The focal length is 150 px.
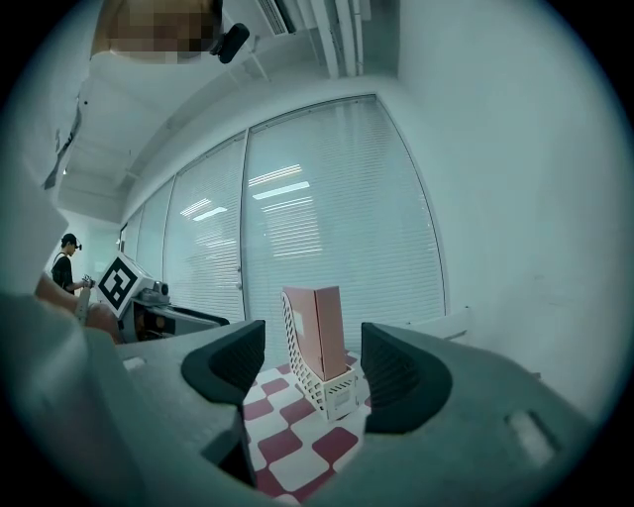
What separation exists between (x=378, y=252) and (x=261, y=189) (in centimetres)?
80.0

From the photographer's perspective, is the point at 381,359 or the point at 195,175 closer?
the point at 381,359

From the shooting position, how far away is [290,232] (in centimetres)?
81.4

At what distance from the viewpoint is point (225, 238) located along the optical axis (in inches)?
35.78

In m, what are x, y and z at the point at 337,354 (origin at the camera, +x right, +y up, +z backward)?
(0.049, -0.225, -0.279)

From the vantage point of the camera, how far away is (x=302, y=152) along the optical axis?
2.843 ft

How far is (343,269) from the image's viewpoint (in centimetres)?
72.2

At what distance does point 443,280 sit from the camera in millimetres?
577

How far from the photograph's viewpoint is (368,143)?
0.763 meters

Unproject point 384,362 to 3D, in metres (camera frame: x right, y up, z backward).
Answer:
(0.035, -0.057, -0.060)

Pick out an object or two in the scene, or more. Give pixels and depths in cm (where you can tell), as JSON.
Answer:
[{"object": "distant person", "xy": [67, 259]}, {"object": "folder", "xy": [315, 331], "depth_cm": 28.4}]

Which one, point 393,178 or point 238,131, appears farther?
point 238,131

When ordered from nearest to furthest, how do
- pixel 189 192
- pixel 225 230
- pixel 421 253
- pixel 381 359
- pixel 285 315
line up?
pixel 381 359 < pixel 285 315 < pixel 421 253 < pixel 225 230 < pixel 189 192

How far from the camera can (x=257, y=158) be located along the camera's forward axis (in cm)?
95.2

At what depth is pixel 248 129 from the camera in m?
0.987

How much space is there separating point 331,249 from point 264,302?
0.484 m

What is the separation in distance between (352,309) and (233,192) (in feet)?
3.488

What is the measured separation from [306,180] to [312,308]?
754 mm
